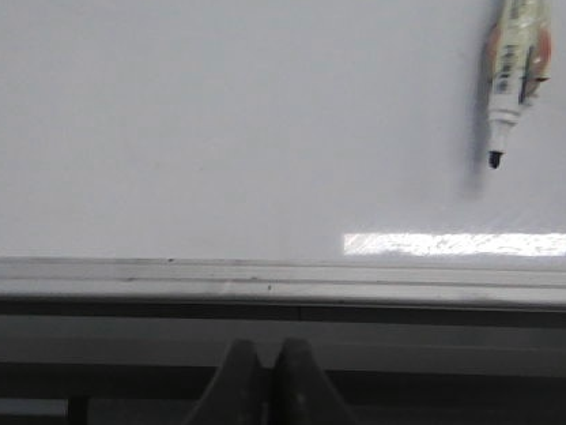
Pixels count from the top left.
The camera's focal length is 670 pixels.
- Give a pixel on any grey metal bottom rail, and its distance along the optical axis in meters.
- (268, 279), 0.322 m
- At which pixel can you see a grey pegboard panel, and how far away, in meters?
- Not in the image.
